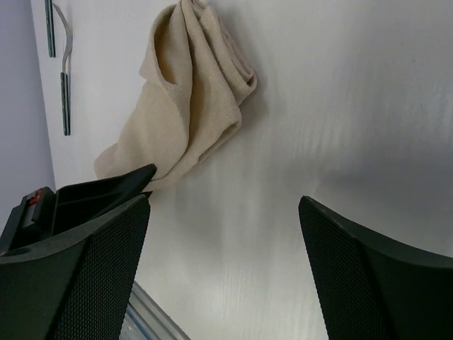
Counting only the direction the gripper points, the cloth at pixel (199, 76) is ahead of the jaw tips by 8.6 cm.
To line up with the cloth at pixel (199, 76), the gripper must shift left.
